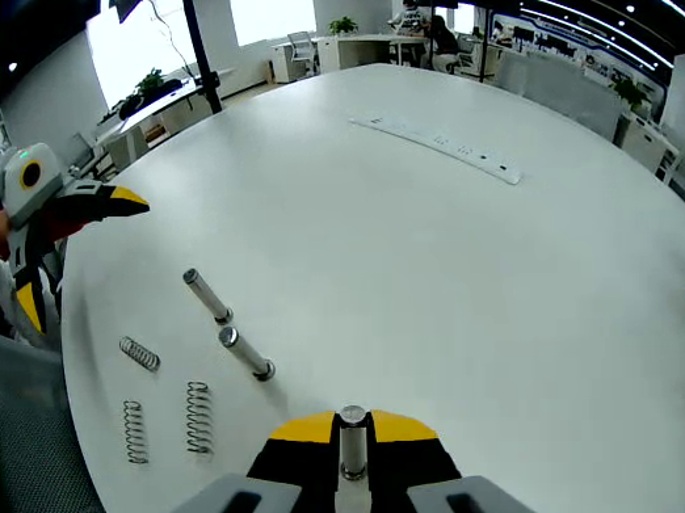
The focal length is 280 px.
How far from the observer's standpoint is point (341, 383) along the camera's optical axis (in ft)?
0.557

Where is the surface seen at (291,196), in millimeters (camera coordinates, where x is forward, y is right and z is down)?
(314, -59, -71)

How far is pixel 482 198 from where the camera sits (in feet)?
0.931

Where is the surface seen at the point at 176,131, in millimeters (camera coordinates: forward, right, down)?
(2687, -2009, -1559)

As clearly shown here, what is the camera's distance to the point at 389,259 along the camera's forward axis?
9.33 inches

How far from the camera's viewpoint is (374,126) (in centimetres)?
43.1

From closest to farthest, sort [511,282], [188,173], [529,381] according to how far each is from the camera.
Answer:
[529,381] → [511,282] → [188,173]

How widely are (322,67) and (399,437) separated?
13.745 feet

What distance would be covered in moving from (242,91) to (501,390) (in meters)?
5.172

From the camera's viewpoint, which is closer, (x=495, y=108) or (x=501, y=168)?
(x=501, y=168)

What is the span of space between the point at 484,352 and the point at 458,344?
0.021 m

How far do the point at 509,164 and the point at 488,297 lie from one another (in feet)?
0.822

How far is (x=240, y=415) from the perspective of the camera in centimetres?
15.9

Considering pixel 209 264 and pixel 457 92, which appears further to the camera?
pixel 457 92

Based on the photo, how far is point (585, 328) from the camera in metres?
0.165

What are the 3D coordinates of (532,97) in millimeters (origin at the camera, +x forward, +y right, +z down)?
(629, 594, -535)

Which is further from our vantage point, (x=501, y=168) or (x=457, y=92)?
(x=457, y=92)

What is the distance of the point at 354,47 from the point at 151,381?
4063 mm

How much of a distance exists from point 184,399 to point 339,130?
1.411 feet

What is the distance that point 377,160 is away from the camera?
0.351 m

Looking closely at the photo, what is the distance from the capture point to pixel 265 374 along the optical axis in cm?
17.3

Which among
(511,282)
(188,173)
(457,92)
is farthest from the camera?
(457,92)

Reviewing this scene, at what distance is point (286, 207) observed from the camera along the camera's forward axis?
300 millimetres
